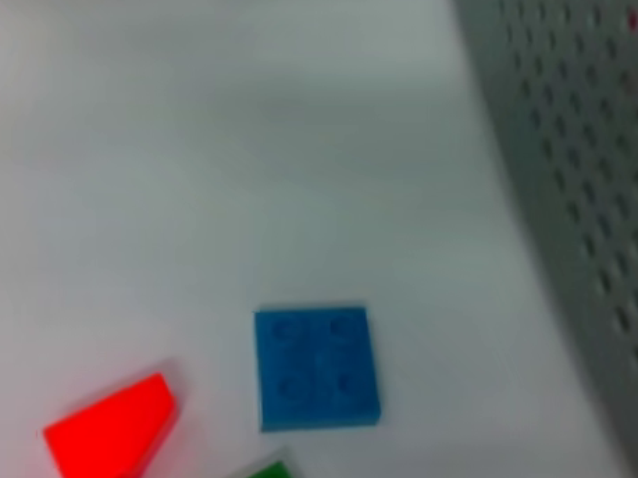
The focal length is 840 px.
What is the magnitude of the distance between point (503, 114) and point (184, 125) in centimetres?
9.7

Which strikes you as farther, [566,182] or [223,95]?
[223,95]

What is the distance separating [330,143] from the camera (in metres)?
0.263

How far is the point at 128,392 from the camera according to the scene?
207 mm

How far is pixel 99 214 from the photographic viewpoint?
0.793 feet

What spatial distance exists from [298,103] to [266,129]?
0.049 ft

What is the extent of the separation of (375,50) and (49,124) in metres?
0.109

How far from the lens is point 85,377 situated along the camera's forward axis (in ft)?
0.721

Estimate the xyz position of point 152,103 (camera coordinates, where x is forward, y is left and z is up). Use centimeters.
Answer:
(26.2, 5.2, 4.2)

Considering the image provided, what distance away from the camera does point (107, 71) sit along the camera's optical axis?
0.873 ft

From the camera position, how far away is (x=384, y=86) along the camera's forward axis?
27.6 cm

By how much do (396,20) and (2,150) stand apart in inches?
5.39

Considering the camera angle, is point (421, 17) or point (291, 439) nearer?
point (291, 439)

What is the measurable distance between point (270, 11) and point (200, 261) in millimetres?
98

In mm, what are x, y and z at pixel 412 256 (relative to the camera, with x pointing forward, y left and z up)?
(247, -27, -5)

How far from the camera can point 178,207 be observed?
0.246m

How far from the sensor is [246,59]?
275mm

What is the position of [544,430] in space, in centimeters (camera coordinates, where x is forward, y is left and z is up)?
(22.7, -6.0, -5.1)

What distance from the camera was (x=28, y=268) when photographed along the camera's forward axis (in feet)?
0.761

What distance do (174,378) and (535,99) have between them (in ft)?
0.396
